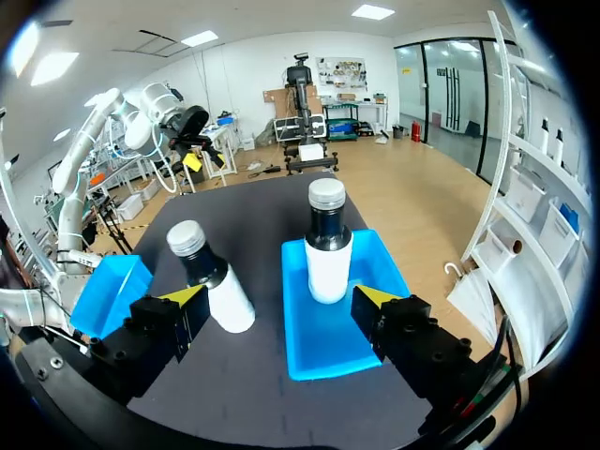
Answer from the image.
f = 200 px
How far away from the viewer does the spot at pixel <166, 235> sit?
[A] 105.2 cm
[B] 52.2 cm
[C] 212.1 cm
B
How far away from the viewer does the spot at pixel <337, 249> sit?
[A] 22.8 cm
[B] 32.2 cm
A
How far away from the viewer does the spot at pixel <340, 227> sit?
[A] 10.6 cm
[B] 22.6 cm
B
